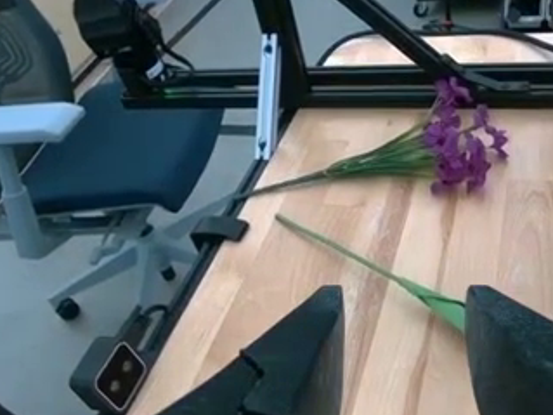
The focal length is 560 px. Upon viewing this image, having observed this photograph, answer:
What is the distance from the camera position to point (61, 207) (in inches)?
50.00

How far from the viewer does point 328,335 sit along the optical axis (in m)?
0.082

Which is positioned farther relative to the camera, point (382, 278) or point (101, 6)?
point (101, 6)

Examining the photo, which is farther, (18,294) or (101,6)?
(18,294)

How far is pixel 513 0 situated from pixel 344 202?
6.149ft

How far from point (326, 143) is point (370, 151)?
0.235 feet

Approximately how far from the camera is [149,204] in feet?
4.079

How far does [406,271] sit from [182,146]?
88.1 centimetres

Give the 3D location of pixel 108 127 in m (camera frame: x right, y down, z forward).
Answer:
(-0.404, -0.195, 1.433)

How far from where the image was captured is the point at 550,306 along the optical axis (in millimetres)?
428

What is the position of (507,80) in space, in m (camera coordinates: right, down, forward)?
(0.279, -0.153, 0.645)

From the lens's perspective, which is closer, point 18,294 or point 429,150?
point 429,150

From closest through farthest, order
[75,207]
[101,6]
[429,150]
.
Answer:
1. [429,150]
2. [101,6]
3. [75,207]

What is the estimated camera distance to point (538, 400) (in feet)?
0.221

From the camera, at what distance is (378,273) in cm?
50.2

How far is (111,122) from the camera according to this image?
1.444m

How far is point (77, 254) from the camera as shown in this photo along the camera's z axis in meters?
1.986

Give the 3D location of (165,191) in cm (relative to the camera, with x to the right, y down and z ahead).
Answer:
(-22.6, -3.2, 120.9)

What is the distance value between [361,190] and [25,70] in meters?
1.141

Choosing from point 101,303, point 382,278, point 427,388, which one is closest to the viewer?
point 427,388

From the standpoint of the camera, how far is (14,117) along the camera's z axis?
1.033 m

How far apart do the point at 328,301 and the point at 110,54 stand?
765 mm

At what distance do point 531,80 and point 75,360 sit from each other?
1.446m
